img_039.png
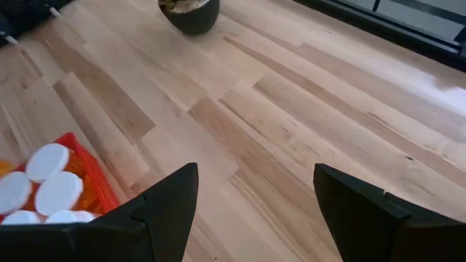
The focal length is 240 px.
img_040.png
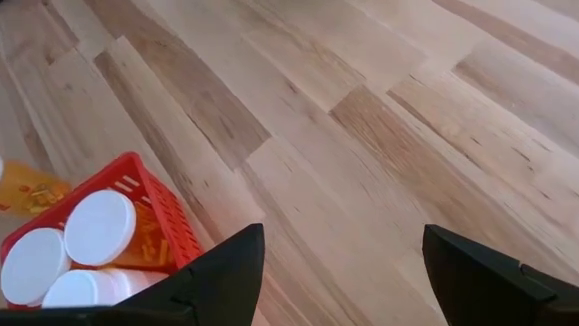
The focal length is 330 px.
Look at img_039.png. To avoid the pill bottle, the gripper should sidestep right.
